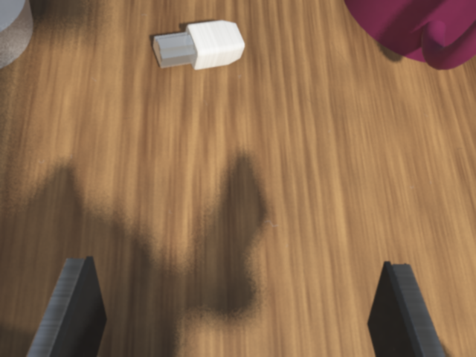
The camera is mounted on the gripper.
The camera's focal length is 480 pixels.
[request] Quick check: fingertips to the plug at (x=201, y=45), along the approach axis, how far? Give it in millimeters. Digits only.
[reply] 120
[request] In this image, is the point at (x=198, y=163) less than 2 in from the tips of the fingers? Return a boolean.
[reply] false
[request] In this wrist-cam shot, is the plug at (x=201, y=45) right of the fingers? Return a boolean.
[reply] false
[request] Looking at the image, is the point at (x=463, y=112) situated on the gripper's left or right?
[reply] right
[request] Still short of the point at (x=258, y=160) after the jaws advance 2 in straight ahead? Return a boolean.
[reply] true
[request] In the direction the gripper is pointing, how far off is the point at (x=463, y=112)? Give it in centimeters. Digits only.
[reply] 13.9
